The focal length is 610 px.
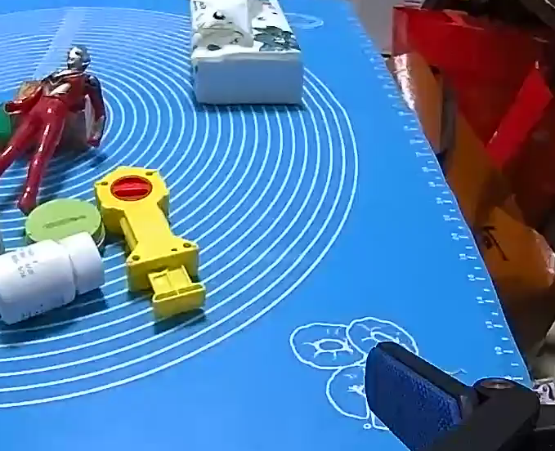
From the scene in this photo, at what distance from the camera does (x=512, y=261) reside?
0.781 meters

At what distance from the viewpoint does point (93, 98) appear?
414 mm

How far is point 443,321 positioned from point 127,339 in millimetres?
178

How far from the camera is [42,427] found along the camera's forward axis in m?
0.263

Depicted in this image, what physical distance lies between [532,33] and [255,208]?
36.01 inches

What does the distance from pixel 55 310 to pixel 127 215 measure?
2.82 inches

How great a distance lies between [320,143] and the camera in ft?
1.556

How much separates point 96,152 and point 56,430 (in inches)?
9.22

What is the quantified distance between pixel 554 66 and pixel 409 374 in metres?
0.968

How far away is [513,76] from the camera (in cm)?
110.3

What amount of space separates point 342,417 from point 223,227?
0.497 ft

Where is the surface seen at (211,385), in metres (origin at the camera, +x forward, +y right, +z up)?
(0.296, -0.032, -0.080)

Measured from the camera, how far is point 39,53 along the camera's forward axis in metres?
0.566

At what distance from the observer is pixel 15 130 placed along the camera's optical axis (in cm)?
41.4

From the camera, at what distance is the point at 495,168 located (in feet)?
2.763

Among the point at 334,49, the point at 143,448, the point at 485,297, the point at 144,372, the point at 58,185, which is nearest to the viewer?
the point at 143,448

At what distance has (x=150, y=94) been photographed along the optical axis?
0.513 m

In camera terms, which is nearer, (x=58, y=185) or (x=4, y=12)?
(x=58, y=185)

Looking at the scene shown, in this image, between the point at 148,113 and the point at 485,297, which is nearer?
the point at 485,297

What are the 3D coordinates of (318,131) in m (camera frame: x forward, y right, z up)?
(0.488, 0.034, 0.075)

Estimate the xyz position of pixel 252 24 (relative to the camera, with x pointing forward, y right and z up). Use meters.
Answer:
(0.507, -0.019, 0.173)

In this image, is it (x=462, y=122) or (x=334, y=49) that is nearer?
(x=334, y=49)

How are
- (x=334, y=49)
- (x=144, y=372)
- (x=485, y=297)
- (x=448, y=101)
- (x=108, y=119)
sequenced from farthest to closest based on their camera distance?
(x=448, y=101), (x=334, y=49), (x=108, y=119), (x=485, y=297), (x=144, y=372)
